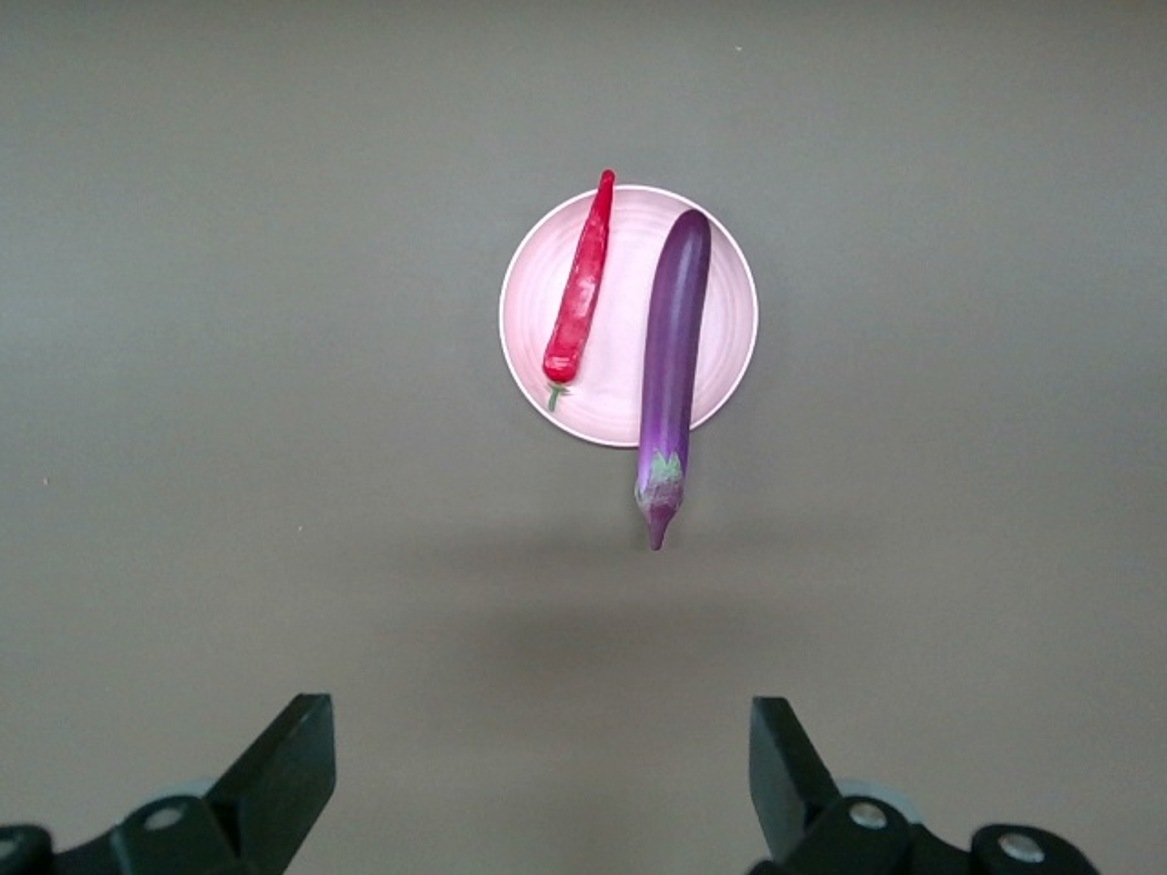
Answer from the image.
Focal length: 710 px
### What vertical direction in the picture is the eggplant from the pink plate seen at x=597, y=409, up or down?
Up

### Does the eggplant have a width below 60 mm? Return a boolean.
True

### Toward the pink plate seen at x=597, y=409, how far does the red chili pepper seen at x=577, y=308 need to go in each camera direction: left/right, up/down, forward/back? [mm]
16 mm right; 75 mm down; 25 mm forward

